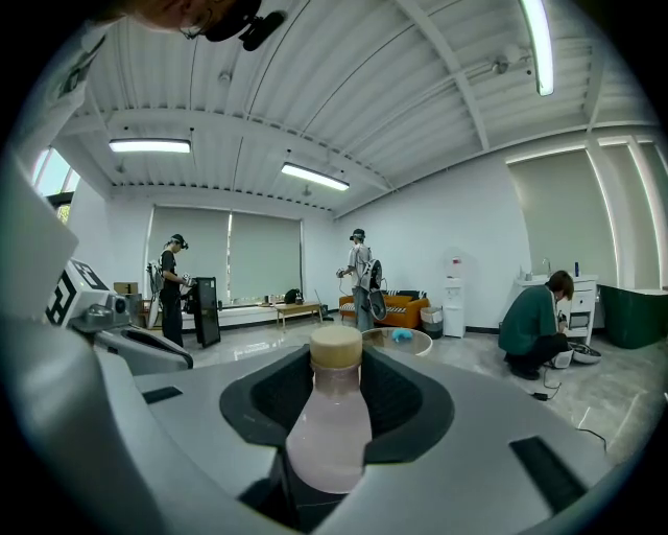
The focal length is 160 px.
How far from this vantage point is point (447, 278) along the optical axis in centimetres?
207.6

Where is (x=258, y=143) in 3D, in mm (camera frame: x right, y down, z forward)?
(-1144, -1838, 1821)

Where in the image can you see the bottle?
(329, 429)

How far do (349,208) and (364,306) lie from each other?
2.84 m

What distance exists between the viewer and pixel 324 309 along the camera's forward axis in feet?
12.47

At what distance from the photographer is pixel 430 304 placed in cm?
259.4

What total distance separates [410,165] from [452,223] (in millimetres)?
1296

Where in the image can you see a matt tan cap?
(336,346)

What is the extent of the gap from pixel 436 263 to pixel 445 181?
1500 millimetres

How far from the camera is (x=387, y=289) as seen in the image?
10.924 ft

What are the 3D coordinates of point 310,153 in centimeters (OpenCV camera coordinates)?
(-36.8, -165.7, 195.1)

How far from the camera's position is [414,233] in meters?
2.82

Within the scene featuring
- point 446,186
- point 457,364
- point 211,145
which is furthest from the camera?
point 446,186

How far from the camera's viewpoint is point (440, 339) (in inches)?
79.11

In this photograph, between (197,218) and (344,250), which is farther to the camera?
(344,250)

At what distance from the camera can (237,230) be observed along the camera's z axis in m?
3.25

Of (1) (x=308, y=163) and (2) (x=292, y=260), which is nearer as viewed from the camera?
(1) (x=308, y=163)

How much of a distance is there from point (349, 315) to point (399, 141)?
3375 millimetres

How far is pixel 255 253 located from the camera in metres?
3.51
